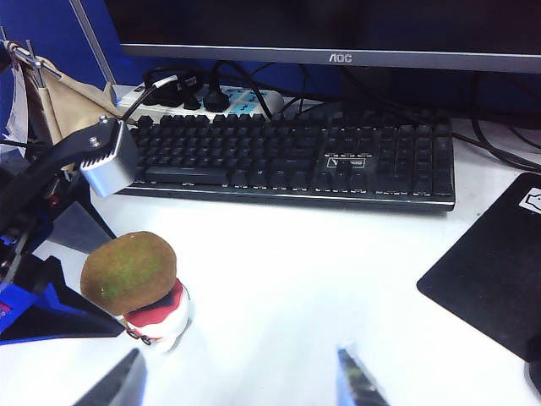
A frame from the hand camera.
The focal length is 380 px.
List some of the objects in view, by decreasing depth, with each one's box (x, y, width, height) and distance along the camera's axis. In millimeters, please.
white power strip: [117, 85, 167, 37], 592 mm
black power plug: [179, 79, 21, 32], 591 mm
black power plug: [203, 75, 27, 37], 570 mm
beige fabric bag: [20, 57, 102, 88], 498 mm
black keyboard: [120, 112, 335, 99], 431 mm
black mouse pad: [417, 173, 124, 188], 341 mm
computer monitor: [105, 0, 436, 73], 333 mm
red and white figurine: [123, 278, 67, 74], 310 mm

